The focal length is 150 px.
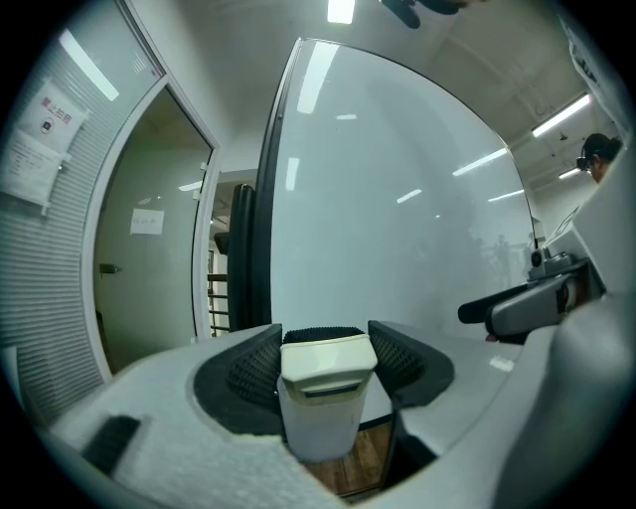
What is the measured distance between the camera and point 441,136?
212mm

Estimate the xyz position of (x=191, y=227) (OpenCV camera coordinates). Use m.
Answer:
(-1.184, -0.245, 1.117)

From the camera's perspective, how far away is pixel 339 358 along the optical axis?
0.06 metres

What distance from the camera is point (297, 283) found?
14.2cm

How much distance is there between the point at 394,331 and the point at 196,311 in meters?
1.66

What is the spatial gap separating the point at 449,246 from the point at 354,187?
0.17m

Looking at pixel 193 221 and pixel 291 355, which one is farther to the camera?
pixel 193 221

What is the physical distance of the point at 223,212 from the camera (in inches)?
107.06

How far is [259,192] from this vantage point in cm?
13.9

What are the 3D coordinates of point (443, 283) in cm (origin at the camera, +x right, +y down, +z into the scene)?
(17.5, 4.3, 17.6)

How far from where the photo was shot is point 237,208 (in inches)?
4.98

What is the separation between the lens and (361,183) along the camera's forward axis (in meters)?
0.16

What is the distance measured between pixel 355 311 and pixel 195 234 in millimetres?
1590

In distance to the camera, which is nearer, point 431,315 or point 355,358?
point 355,358

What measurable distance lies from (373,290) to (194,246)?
158.5cm

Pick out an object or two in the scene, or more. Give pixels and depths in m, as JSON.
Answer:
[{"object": "cream plastic block eraser", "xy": [326, 383], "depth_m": 0.060}]

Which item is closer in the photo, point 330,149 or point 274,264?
point 274,264

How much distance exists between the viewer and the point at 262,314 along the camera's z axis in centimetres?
13.0
